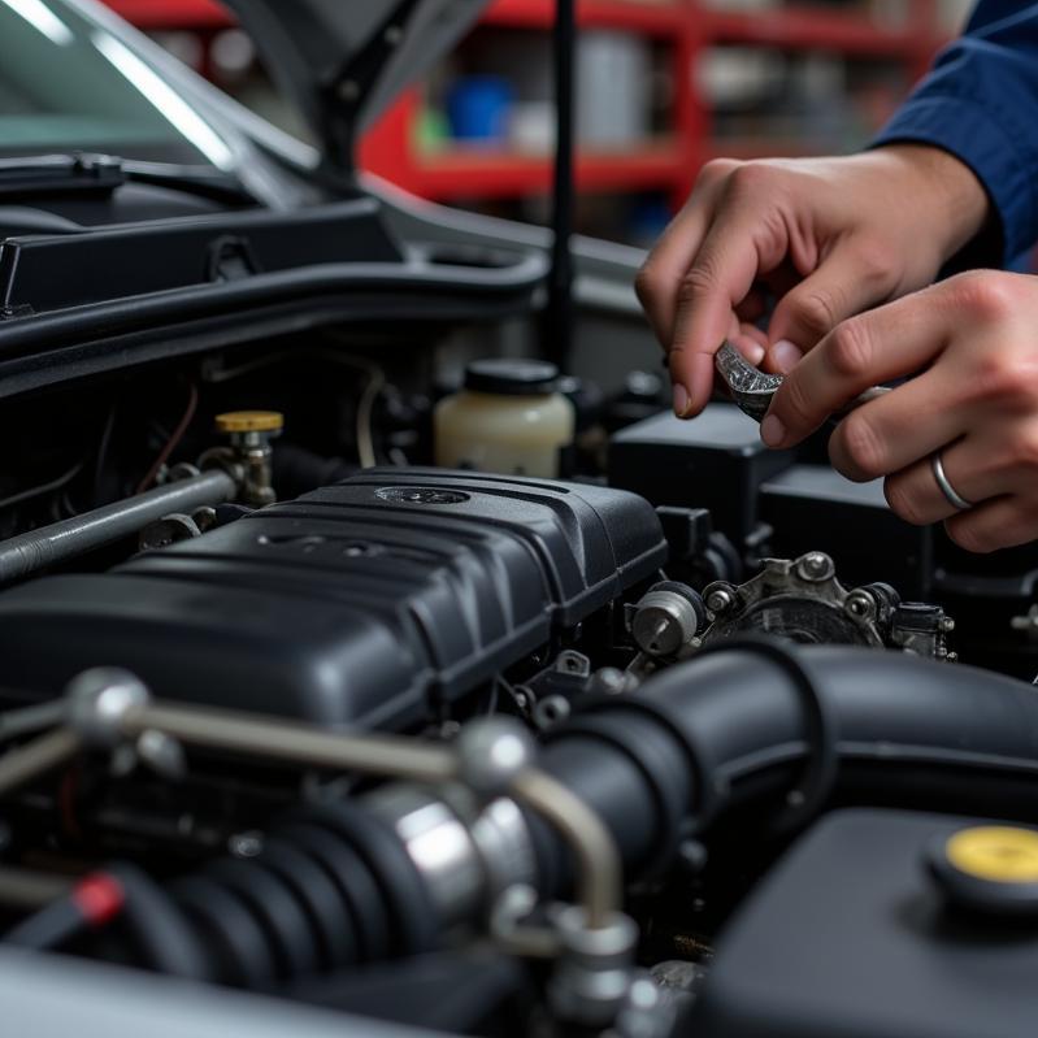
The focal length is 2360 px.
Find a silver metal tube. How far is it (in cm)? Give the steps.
Pixel: (399, 768)
Edges: (5, 758), (617, 848)
Span in the image = sqrt((617 - 5)^2 + (848 - 758)^2) = 619 px
True span: about 20.2 cm
Depth = focal length * true span / span in the image = 2360 * 20.2 / 619 = 77.0 cm
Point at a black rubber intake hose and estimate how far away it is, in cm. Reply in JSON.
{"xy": [843, 746], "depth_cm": 89.4}
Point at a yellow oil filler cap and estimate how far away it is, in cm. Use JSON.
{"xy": [1006, 871], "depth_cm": 77.8}
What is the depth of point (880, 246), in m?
1.306
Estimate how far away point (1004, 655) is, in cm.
123.1
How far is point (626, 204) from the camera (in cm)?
519.3
